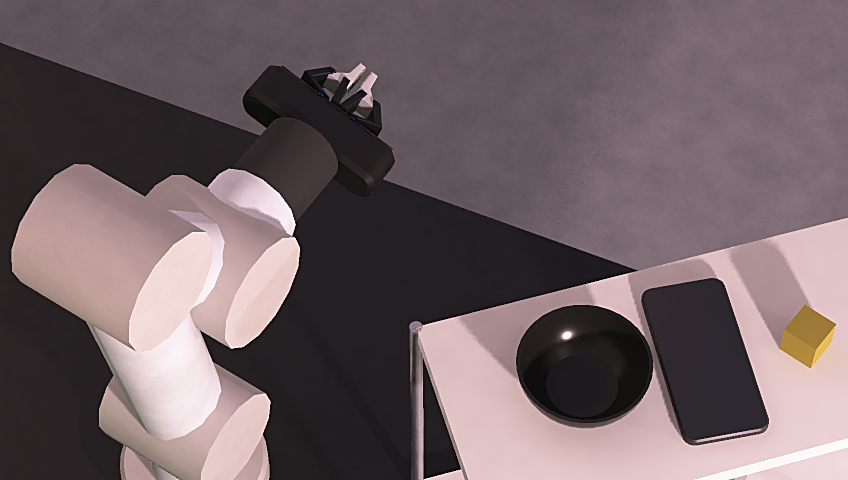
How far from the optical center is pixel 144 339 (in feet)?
5.34

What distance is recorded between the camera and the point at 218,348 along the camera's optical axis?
6.882 ft

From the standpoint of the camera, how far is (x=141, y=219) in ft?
5.27

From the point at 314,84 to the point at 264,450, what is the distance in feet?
1.16

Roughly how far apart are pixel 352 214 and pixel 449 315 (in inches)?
6.06

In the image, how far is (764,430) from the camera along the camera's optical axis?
1.71 metres

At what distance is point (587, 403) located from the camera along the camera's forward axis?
172.7cm

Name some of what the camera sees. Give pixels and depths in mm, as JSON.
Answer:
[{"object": "bowl", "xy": [584, 366], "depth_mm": 1746}, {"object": "phone", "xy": [704, 362], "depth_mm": 1743}]

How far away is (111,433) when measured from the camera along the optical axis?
1911 millimetres

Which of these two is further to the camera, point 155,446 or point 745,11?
point 745,11

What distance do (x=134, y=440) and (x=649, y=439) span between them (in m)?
0.47

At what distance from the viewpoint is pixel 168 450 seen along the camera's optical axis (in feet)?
6.15

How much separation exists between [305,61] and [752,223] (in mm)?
758

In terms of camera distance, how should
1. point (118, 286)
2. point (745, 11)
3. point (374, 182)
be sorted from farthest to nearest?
1. point (745, 11)
2. point (374, 182)
3. point (118, 286)

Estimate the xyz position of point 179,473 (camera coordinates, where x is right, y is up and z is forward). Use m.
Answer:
(-0.213, -0.203, 1.886)

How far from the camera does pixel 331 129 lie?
185.0 cm

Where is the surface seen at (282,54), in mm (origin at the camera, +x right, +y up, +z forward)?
(-227, 298, 3482)

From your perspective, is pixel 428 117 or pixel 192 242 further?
pixel 428 117
